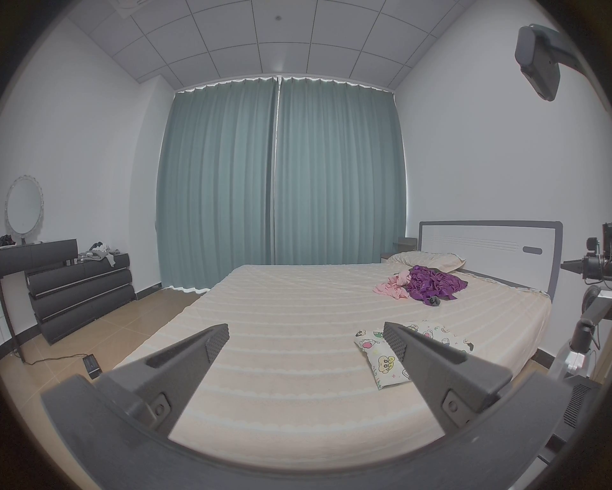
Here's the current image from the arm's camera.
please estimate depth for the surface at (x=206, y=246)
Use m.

1.833 meters

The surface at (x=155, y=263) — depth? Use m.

1.696 meters

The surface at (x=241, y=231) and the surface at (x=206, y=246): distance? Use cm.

49.0 centimeters

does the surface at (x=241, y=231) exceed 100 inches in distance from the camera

No

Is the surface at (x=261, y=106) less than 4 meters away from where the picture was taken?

Yes

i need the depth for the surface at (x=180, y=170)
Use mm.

1684 millimeters

